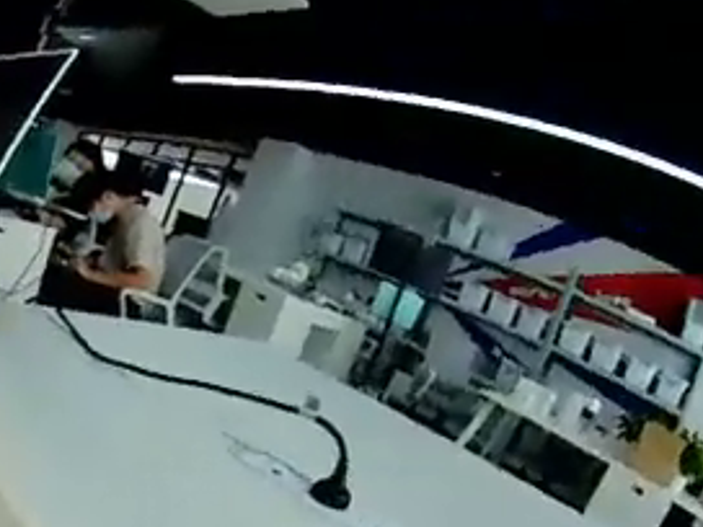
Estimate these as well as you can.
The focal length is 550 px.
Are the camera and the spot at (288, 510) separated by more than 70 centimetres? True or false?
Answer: false
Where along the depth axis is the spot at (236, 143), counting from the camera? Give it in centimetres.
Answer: 625.4 centimetres
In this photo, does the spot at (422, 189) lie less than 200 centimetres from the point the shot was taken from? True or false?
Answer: false
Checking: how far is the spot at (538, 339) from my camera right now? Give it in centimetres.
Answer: 502.4 centimetres
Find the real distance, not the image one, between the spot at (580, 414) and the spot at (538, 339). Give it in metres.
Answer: 2.276 metres
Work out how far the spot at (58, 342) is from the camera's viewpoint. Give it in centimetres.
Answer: 57.2 centimetres
